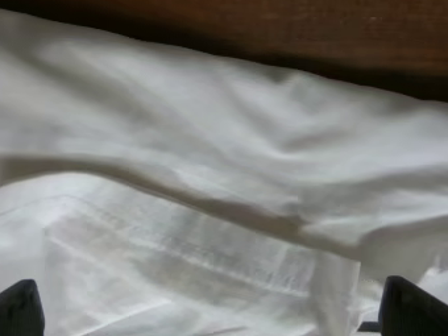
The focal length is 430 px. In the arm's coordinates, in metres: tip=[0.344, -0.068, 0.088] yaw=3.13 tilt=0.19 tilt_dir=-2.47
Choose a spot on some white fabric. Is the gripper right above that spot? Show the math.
White fabric: at (208, 190)
Spot straight below the gripper: (181, 161)
Error right in the image ≈ 0.012 m
Error up in the image ≈ -0.015 m
Image right, in the arm's axes = (cos(yaw), sin(yaw)) = (cos(3.13), sin(3.13)) = (-1.000, 0.012)
Image up, in the arm's axes = (-sin(yaw), cos(yaw)) = (-0.012, -1.000)
Move = error right * image right + error up * image up = 0.012 * (-1.000, 0.012) + (-0.015) * (-0.012, -1.000) = (-0.012, 0.015) m
Goal = tip + move = (0.344, -0.068) + (-0.012, 0.015) = (0.332, -0.053) m
Length of the move = sqrt((-0.012)^2 + 0.015^2) = 0.019 m
Lined up (within 0.02 m)? 0.019 < 0.02, so yes
